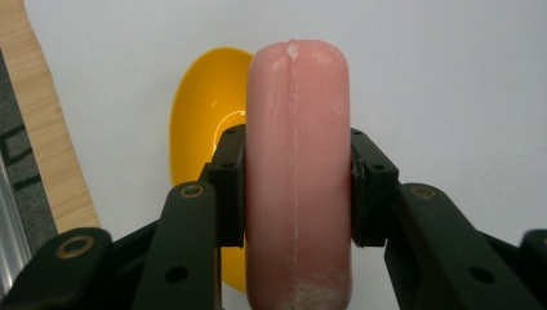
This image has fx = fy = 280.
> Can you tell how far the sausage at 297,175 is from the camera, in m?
Along the camera's viewing axis, the sausage at 297,175 is 0.072 m out.
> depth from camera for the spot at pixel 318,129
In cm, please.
Relative to the camera, the spot at pixel 318,129 sits at a depth of 7.3 cm.
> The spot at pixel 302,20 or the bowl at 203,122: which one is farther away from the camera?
Between the bowl at 203,122 and the spot at pixel 302,20, the one that lies farther from the camera is the spot at pixel 302,20.
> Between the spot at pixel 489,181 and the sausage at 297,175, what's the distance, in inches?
In the real scene, the spot at pixel 489,181 and the sausage at 297,175 are separated by 7.3 in, point to point.
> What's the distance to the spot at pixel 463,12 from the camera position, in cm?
The estimated depth of the spot at pixel 463,12 from the camera is 21.6 cm.
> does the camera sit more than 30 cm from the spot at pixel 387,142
Nope.
